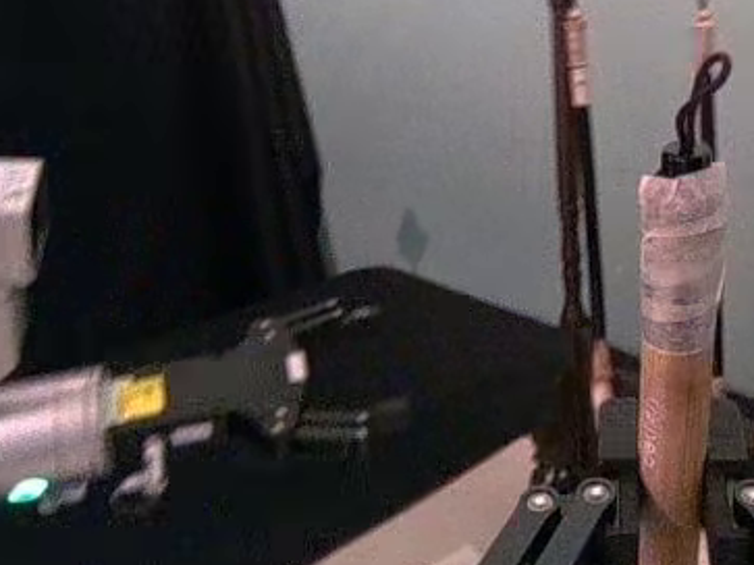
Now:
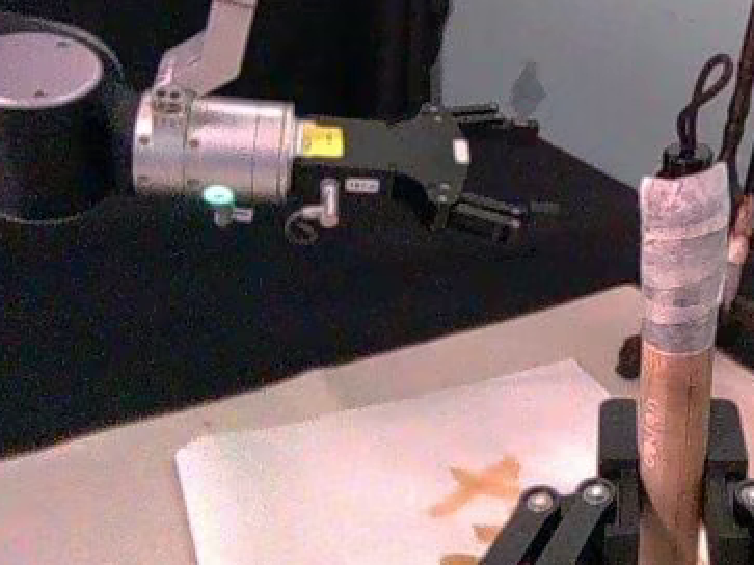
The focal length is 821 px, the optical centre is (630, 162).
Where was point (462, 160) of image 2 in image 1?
[297, 377]
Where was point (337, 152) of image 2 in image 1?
[157, 406]
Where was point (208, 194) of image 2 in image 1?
[15, 494]
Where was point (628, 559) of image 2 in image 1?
on the gripper
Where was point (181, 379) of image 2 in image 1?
out of view
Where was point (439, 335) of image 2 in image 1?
[326, 554]
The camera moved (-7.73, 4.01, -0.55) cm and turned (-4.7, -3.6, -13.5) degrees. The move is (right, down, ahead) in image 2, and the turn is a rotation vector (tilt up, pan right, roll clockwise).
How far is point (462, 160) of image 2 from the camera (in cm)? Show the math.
Match in image 1: (297, 377)
Lens distortion: small
Without the rotation = (297, 377) rotated by (4.7, 3.6, 13.5) degrees = (328, 229)
Shift in x = 328 - 462 = -134 px
Pixels from centre = 328 - 630 = -302 px
Depth = (focal length · move right - pixels from centre · move ahead) / shift = (821 · (-7.73) - (-302) · (-0.55)) / (-134) = (-6346.33 - 166.1) / (-134) = -6512.43 / (-134) = 48.6 cm
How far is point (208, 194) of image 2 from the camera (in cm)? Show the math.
Match in image 1: (15, 494)
Lens distortion: too large to triangulate
Depth by eye ≈ 43.1 cm
